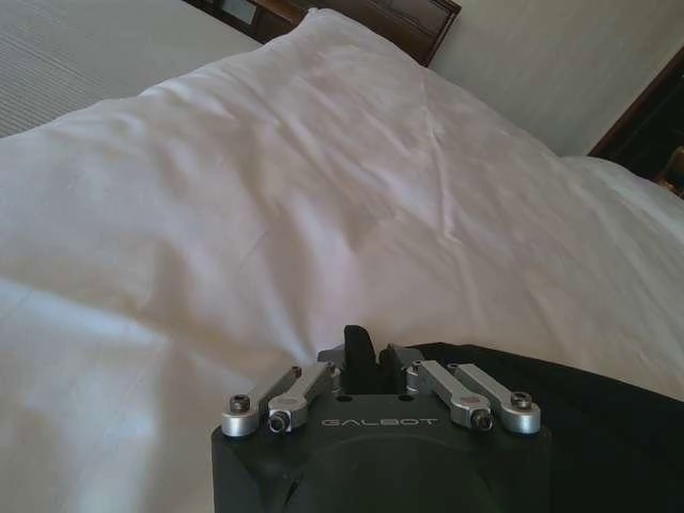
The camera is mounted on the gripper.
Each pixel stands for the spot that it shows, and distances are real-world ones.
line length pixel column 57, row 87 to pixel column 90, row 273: 23 inches
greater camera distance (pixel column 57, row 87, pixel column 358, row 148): pixel column 57, row 87
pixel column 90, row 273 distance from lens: 7 inches
